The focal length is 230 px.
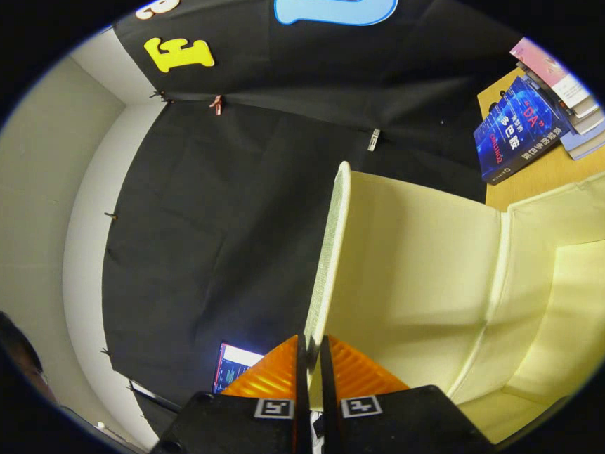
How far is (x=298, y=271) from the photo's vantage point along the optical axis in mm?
832

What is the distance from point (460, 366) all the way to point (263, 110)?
1.187m

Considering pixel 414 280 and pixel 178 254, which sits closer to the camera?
pixel 414 280

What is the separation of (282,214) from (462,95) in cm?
84.9

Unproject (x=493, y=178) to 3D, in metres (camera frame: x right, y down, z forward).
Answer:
(0.391, -0.127, 0.345)

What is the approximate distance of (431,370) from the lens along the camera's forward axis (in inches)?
6.07

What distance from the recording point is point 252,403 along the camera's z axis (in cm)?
5.8

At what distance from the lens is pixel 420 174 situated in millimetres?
786

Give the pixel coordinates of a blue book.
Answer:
[514, 132]

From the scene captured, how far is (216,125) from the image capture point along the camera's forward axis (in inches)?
39.09

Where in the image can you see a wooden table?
(549, 171)

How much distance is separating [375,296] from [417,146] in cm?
84.8

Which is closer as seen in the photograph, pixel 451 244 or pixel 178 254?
pixel 451 244

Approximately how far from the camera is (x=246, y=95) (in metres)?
0.895

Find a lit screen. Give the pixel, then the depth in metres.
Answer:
(232, 364), 0.631 metres

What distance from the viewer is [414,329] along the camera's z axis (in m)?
0.162

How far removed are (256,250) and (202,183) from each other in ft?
1.424

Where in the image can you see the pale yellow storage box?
(566,276)

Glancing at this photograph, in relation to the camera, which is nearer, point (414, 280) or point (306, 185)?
point (414, 280)

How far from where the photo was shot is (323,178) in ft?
2.856

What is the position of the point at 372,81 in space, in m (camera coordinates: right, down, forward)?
(0.235, -0.600, 0.637)
